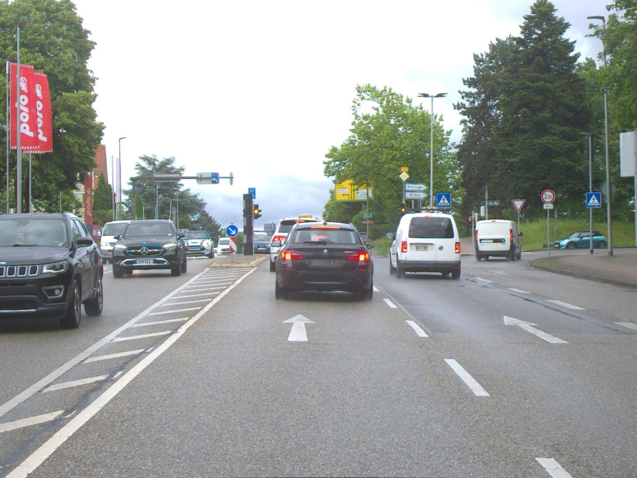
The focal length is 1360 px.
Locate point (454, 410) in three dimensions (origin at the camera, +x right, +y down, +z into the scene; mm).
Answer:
(1088, 1365, 10911)

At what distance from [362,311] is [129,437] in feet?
44.5

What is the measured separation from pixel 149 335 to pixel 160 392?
6.03 metres

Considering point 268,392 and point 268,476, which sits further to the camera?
point 268,392

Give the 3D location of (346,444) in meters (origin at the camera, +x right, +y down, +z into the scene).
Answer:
(0.19, 1.38, 9.25)

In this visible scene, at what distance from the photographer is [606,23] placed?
50505mm

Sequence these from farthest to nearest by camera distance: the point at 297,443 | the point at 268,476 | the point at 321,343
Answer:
the point at 321,343
the point at 297,443
the point at 268,476

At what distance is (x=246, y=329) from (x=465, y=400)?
7550 millimetres

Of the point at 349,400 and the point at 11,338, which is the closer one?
the point at 349,400

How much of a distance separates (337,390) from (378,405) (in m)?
0.95

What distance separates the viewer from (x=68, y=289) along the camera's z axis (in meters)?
19.0

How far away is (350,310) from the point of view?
23421 millimetres

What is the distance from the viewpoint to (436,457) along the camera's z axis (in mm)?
8829

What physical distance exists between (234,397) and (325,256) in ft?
42.5

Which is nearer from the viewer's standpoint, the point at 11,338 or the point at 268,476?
the point at 268,476

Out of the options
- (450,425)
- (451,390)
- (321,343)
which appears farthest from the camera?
(321,343)

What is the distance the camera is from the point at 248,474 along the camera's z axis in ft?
26.7

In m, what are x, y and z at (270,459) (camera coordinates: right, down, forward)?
(-0.30, 1.39, 8.66)

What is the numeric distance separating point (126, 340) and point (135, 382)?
4686mm

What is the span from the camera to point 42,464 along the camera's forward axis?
27.4 feet

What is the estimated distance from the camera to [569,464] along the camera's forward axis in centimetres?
860

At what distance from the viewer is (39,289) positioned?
61.5 feet

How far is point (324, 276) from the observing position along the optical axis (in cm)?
2441
